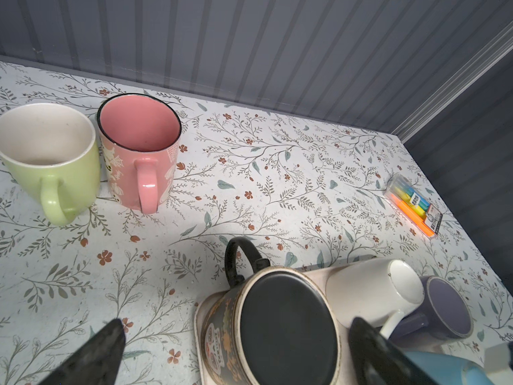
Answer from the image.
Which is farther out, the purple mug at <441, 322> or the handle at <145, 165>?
purple mug
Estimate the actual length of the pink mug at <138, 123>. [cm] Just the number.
13.7
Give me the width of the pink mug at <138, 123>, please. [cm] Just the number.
8.0
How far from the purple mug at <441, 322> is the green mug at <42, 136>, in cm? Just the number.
52.5
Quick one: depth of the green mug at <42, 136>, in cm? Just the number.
25.6
